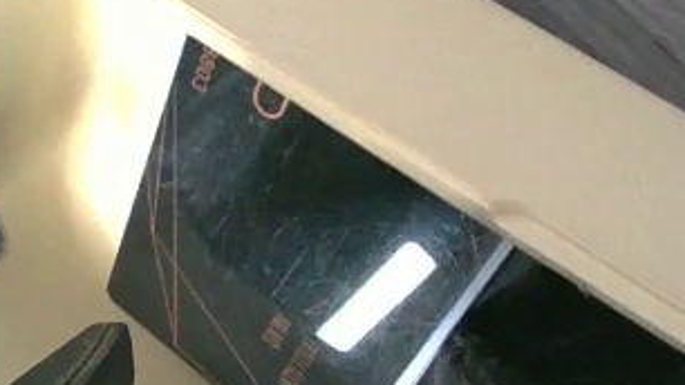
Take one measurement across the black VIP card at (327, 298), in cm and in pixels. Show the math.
Actual span ≈ 5.4 cm
Opposite edges: (144, 179), (427, 364)
Span in pixels = √((427 − 144)² + (364 − 179)²) = 338 px
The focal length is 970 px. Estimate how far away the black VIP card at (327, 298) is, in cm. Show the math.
Distance = focal length × actual span ÷ span in pixels = 970 × 5.4 ÷ 338 = 15.5 cm
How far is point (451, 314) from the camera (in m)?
0.137
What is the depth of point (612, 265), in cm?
9.0
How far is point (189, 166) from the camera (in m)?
0.151
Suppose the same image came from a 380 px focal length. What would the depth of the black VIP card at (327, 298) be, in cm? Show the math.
Distance = focal length × actual span ÷ span in pixels = 380 × 5.4 ÷ 338 = 6.1 cm
